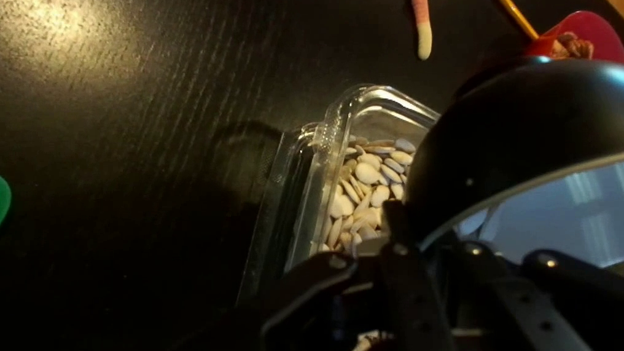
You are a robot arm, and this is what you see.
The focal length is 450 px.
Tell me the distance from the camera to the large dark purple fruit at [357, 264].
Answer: I don't see any large dark purple fruit in this image.
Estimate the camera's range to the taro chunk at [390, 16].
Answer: I don't see a taro chunk.
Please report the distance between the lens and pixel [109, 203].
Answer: 24.5 centimetres
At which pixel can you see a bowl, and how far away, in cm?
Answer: [550, 115], 11.9 centimetres
